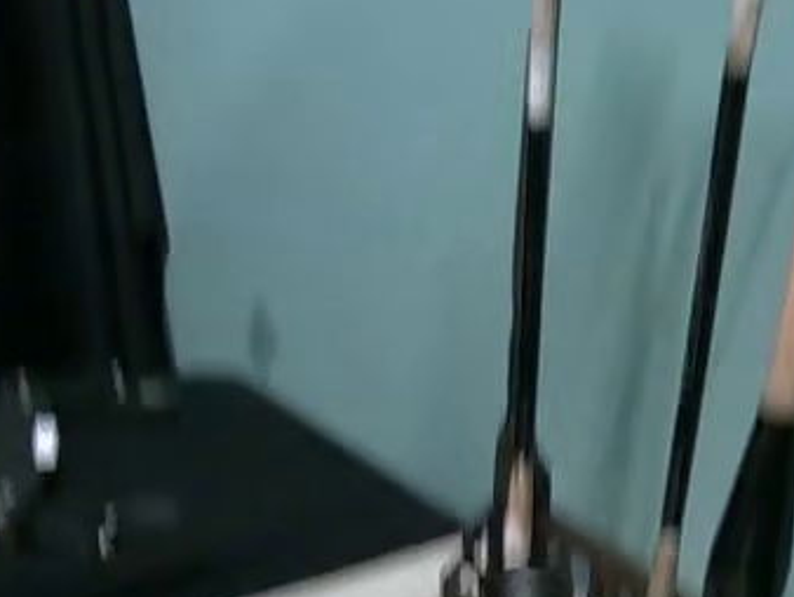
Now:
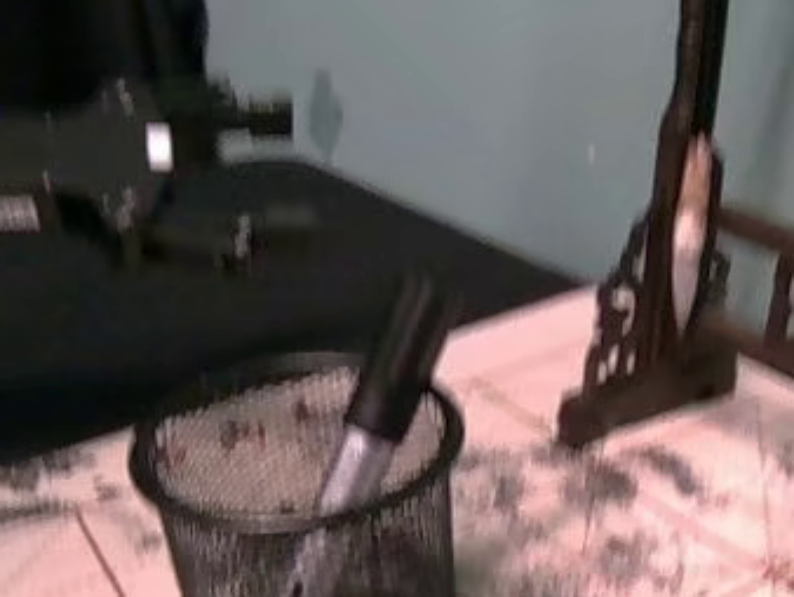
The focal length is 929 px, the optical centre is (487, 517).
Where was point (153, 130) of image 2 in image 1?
[42, 421]
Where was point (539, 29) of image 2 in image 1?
[435, 305]
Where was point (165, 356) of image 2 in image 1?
[61, 589]
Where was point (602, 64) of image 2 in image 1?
[485, 343]
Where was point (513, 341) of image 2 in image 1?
[389, 590]
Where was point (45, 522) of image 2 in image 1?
out of view
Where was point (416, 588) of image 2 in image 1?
out of view
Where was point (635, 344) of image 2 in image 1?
out of view
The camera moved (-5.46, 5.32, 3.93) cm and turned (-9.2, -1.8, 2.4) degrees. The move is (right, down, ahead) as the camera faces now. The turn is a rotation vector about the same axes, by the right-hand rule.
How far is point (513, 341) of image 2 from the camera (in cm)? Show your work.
Same point in image 1: (389, 590)
Lens distortion: small
Without the rotation = (389, 590) rotated by (9.2, 1.8, -2.4) degrees = (418, 444)
Disparity in y = 444 − 341 = 103 px
Pixels from centre = 444 − 517 = -73 px
Depth = (focal length × move down − pixels from centre × move ahead) ÷ disparity = (929 × 5.32 − (-73) × 3.93) ÷ 103 = (4942.28 − (-286.89)) ÷ 103 = 5229.17 ÷ 103 = 50.8 cm
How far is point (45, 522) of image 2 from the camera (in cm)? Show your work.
Same point in image 1: out of view, so can't triangulate
Depth by eye ≈ 37.7 cm
